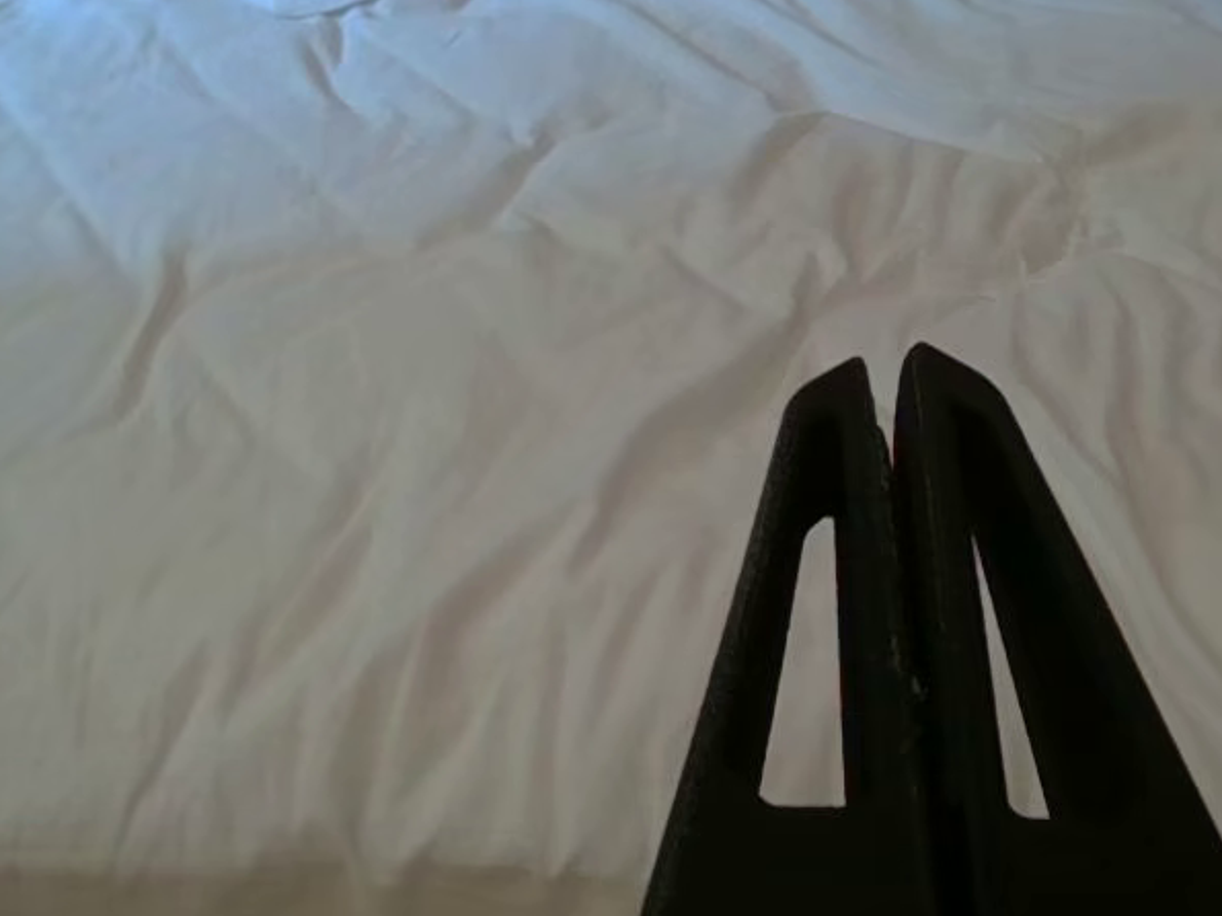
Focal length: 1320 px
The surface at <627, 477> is 0.0 centimeters above the bed.
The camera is 38.8 centimeters above the bed.
